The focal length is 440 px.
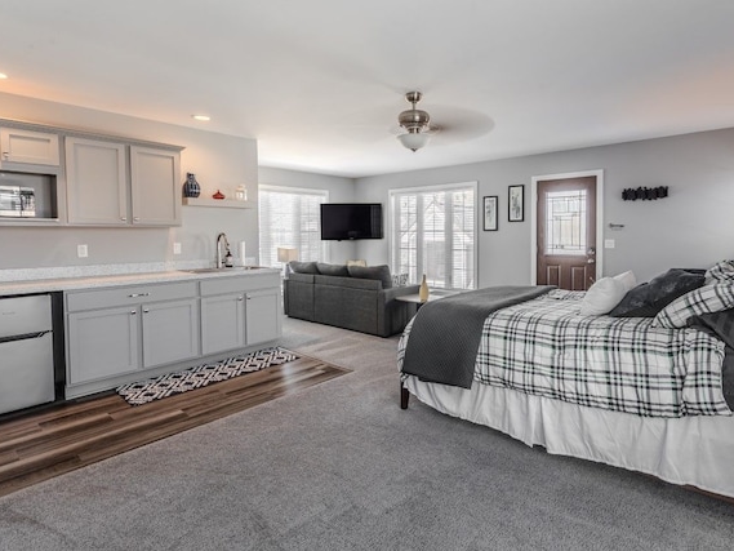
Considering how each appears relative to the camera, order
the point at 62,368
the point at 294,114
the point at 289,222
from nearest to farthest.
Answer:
the point at 62,368 → the point at 294,114 → the point at 289,222

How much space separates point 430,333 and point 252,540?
160 centimetres

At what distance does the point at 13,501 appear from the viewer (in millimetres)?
2138

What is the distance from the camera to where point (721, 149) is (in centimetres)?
493

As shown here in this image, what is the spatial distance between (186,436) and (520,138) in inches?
186

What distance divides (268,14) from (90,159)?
2371 millimetres

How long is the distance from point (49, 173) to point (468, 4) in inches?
134

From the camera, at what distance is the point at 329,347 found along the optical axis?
4.99 metres

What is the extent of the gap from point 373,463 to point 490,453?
2.26 ft

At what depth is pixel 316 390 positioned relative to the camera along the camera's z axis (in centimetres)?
366

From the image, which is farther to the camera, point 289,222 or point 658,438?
point 289,222

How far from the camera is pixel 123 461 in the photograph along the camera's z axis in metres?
2.52

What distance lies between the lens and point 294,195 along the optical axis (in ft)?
25.4

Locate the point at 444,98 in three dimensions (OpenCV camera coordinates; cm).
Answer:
(66, -151, 380)

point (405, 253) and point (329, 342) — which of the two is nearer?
point (329, 342)

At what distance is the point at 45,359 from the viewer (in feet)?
10.8

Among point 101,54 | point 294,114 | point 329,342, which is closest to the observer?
point 101,54

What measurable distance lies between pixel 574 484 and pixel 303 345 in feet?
11.0

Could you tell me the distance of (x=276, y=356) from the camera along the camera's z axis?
15.1ft

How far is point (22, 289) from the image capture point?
3158 millimetres

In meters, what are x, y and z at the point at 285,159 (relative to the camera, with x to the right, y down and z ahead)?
(-1.20, -1.72, 6.57)

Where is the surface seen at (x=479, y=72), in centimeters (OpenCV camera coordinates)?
(81, -146, 321)

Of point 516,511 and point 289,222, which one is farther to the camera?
point 289,222
